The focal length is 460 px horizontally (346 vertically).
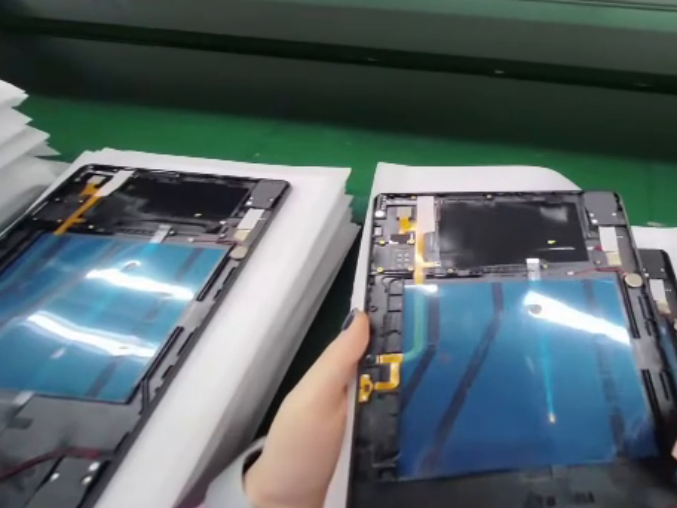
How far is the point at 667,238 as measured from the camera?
317mm

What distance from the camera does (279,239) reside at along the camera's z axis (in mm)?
337

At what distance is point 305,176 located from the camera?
0.360 m

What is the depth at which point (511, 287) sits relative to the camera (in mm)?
255

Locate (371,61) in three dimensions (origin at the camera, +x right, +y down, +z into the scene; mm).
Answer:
(36, -374, 645)

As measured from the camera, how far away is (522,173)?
0.925ft

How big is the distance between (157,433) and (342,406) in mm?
89

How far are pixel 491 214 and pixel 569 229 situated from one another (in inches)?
1.92

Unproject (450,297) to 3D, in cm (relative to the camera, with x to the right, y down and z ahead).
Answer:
(6.1, 3.3, 26.2)

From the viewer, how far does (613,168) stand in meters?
0.430

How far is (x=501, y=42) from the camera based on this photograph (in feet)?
2.111

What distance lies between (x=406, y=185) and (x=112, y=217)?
0.210 m

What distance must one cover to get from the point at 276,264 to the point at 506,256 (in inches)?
5.73

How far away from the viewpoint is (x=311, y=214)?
0.343 m

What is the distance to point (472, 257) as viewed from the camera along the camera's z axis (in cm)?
26.5

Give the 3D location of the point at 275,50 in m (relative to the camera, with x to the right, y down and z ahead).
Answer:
(-0.108, -0.419, 0.715)
